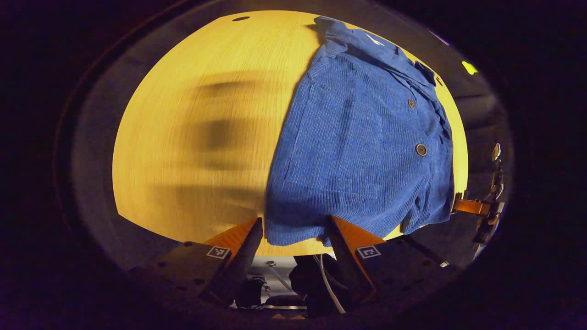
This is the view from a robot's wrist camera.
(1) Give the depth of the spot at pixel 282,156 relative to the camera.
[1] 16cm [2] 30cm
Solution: [1] 16cm
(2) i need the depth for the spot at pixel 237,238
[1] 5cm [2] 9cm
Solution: [2] 9cm
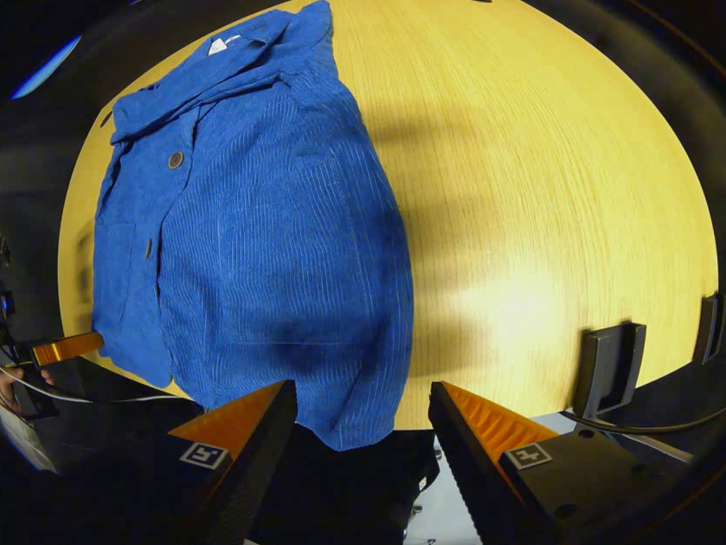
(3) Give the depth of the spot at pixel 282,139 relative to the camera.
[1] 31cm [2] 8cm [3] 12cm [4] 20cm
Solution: [4] 20cm
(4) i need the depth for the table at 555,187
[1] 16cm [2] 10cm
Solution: [1] 16cm
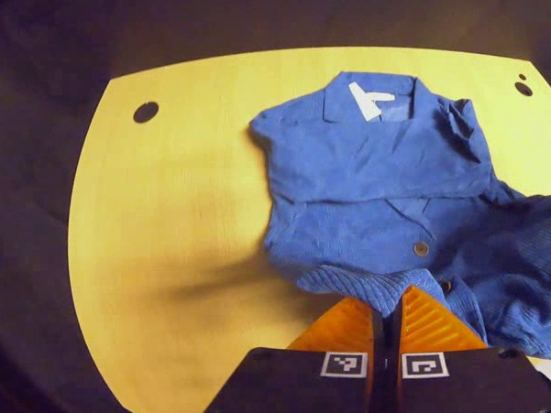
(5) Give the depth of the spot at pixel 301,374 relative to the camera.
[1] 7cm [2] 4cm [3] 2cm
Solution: [1] 7cm
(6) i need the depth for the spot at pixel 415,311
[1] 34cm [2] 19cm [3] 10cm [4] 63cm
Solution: [3] 10cm
